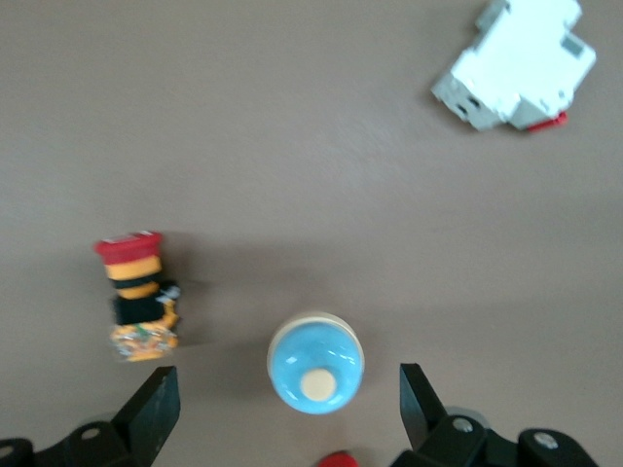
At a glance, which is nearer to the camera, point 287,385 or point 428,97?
point 287,385

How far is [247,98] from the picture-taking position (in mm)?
246

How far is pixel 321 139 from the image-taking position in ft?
0.821

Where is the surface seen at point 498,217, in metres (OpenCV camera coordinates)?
(0.128, -0.012, 0.259)

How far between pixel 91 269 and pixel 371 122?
0.212m

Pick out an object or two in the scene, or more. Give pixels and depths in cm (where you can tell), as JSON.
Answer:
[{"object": "blue bell", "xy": [314, 363], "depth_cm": 22.6}, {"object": "red-capped button", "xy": [338, 460]}]

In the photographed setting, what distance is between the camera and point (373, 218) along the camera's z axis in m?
0.256

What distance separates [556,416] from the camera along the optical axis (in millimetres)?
273

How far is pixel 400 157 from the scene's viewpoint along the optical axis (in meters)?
0.253

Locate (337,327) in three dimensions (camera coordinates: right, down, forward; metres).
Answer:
(0.015, 0.060, 0.244)

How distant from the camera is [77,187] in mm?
246

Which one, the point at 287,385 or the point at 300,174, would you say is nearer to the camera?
the point at 287,385

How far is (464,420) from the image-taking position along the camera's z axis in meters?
0.104

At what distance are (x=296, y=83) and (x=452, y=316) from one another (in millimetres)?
192

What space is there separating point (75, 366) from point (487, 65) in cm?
32.6

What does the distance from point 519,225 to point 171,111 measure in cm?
24.7

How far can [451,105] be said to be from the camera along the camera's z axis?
0.245 metres
